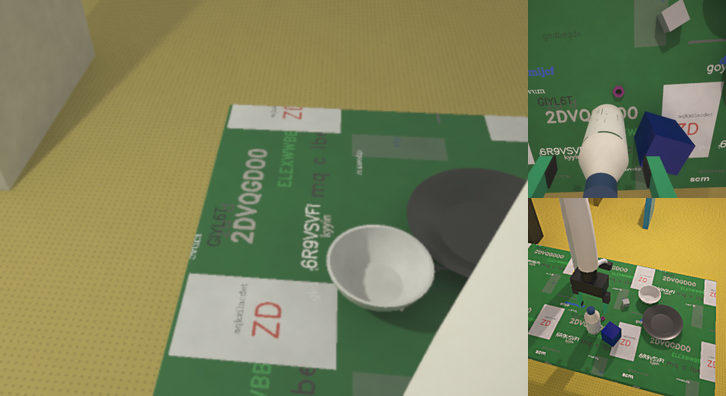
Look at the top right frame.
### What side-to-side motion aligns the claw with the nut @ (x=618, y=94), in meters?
Close to 0.022 m to the right.

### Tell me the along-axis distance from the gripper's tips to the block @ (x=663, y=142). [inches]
1.9 in along the approach axis.

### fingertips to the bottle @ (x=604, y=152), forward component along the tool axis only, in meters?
Around 0.010 m to go.

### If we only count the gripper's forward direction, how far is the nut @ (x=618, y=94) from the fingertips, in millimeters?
Looks like 113 mm.

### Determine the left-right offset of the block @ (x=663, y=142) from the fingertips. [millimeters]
Close to 78 mm to the right.

